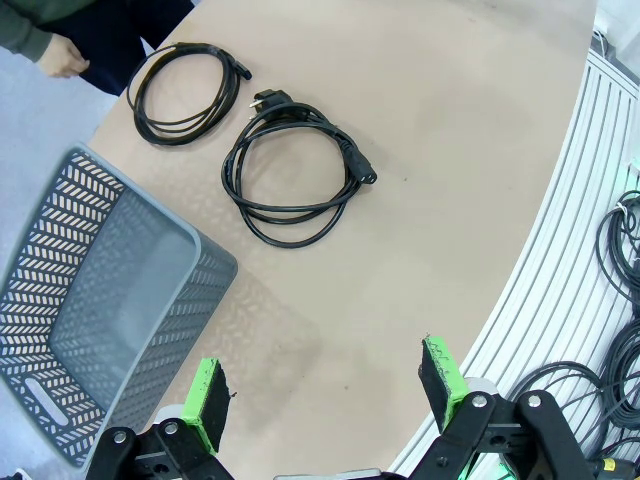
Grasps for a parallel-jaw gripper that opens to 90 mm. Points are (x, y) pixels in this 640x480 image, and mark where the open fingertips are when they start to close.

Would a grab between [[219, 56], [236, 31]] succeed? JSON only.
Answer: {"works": false, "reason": "finger_hits_object"}

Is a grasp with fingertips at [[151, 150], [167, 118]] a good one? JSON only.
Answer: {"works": true}

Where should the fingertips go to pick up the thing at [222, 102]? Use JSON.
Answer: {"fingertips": [[170, 156], [185, 115]]}

